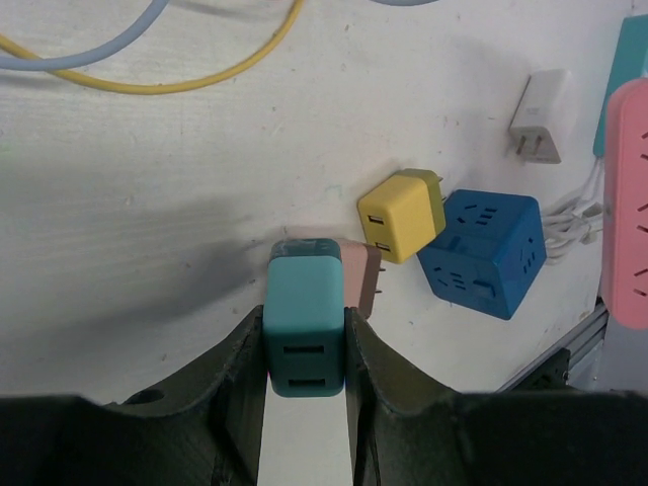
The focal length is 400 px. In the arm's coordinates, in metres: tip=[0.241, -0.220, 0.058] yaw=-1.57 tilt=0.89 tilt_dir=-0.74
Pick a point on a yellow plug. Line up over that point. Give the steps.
Yellow plug: at (401, 213)
Going straight down, the gripper lands at: (243, 279)
Error right in the image ≈ 0.082 m
Error up in the image ≈ 0.026 m
Image right, in the arm's axes = (cos(yaw), sin(yaw)) = (cos(-1.57), sin(-1.57)) = (0.001, -1.000)
Image up, in the arm's axes = (-sin(yaw), cos(yaw)) = (1.000, 0.001)
Move = error right × image right + error up × image up = 0.082 × (0.001, -1.000) + 0.026 × (1.000, 0.001) = (0.026, -0.082) m
New position = tip + move = (0.241, -0.220) + (0.026, -0.082) = (0.267, -0.302) m
Length of the move = √(0.026² + (-0.082)²) = 0.086 m
Already lined up (within 0.02 m)? 0.086 ≥ 0.02, so no
